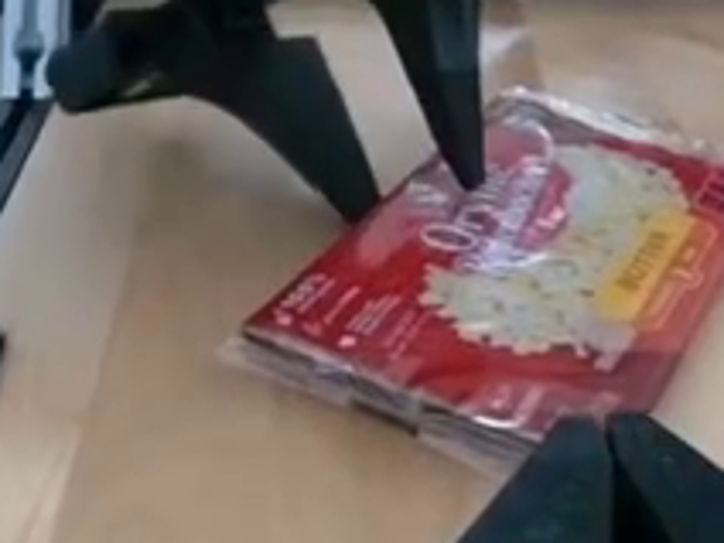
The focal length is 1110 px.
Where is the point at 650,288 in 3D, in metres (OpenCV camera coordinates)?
(0.081, 0.005, 0.305)

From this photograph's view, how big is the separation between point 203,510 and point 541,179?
15.7 cm

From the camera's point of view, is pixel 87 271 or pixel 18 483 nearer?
pixel 18 483

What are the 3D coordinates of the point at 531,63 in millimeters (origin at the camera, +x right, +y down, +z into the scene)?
(69, -84, 443)

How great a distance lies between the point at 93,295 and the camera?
0.320m

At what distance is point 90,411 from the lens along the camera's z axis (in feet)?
0.922

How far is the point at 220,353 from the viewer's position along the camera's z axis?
29.7 cm

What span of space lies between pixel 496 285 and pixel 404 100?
13.3 centimetres

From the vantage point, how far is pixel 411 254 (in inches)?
12.29

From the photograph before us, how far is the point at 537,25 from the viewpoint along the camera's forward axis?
1.548 ft

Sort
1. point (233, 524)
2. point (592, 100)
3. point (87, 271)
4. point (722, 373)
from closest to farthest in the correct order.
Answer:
point (233, 524) < point (722, 373) < point (87, 271) < point (592, 100)

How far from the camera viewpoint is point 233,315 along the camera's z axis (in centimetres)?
31.1

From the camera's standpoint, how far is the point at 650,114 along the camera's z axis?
40.7cm

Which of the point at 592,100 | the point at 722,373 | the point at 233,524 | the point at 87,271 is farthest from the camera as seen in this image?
the point at 592,100

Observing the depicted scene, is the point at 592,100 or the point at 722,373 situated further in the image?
the point at 592,100

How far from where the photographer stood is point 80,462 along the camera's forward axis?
0.267 meters

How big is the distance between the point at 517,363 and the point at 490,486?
0.035 metres

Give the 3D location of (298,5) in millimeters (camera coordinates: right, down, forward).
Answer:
(-26, -116, 490)

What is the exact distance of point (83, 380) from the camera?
0.950 feet

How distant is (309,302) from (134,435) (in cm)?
5.5

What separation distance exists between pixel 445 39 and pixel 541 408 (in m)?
0.113

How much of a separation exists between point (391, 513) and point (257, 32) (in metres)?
0.163
